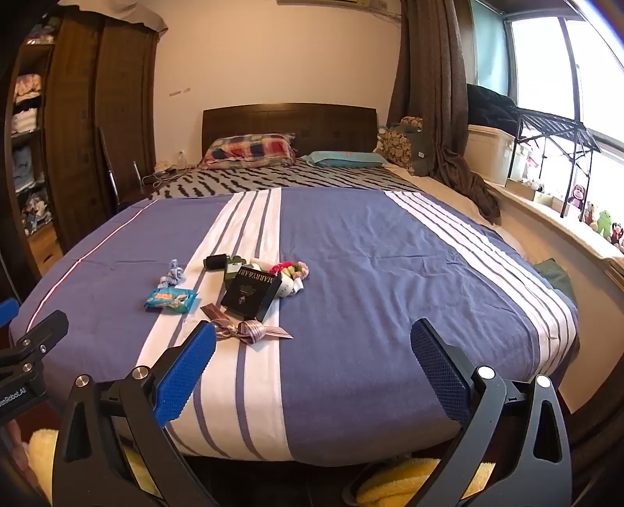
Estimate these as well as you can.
**Question:** Give an estimate of the distance between the point at (144, 363) and the point at (430, 164).
(1) 67.1 inches
(2) 112.2 inches
(3) 40.2 inches
(4) 24.0 inches
**Answer:** (1)

**Question:** Depth order question: does the point at (306, 171) come after the point at (329, 229) going away from the camera?
(1) No
(2) Yes
**Answer:** (2)

**Question:** i need the depth for the point at (366, 398)
(1) 9.3 inches
(2) 14.1 inches
**Answer:** (1)

